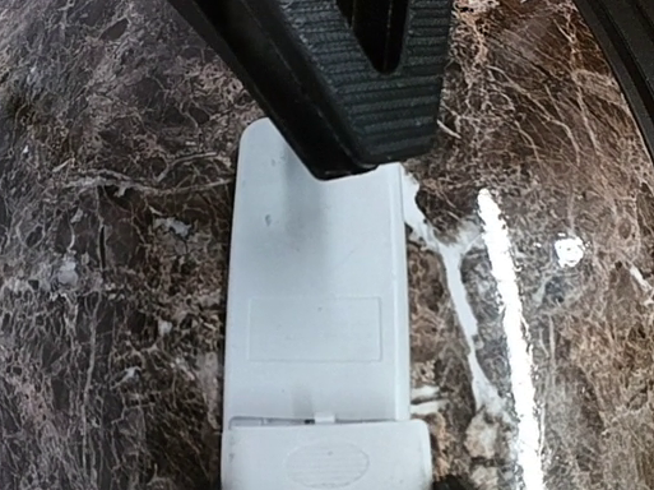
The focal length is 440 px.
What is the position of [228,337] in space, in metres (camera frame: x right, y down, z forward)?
(-0.029, 0.027, 0.124)

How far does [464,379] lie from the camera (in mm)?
129

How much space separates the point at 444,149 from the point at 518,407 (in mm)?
94

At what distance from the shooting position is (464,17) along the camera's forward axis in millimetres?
177

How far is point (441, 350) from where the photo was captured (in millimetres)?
133

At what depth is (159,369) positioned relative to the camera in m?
0.139

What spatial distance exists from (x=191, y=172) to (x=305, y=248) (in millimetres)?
64

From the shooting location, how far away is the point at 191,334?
142mm

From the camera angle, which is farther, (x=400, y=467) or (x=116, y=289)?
(x=116, y=289)

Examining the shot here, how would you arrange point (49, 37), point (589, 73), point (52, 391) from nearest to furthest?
point (52, 391) < point (589, 73) < point (49, 37)

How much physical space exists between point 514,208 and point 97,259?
157 millimetres

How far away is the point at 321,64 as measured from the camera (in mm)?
65

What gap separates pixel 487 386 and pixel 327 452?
0.063 m

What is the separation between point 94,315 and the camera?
0.484ft

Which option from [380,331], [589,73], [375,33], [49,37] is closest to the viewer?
[375,33]

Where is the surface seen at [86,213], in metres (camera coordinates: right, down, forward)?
(-0.099, -0.014, 0.162)

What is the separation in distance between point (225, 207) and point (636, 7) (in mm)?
242

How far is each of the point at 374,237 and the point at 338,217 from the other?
1.2 centimetres

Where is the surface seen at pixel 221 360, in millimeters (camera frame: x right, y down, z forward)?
(-35, 38, 138)

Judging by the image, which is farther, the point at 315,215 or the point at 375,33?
the point at 315,215

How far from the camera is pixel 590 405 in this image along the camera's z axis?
122 mm

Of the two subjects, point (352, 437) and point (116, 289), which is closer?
point (352, 437)

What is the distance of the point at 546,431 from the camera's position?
0.121 metres
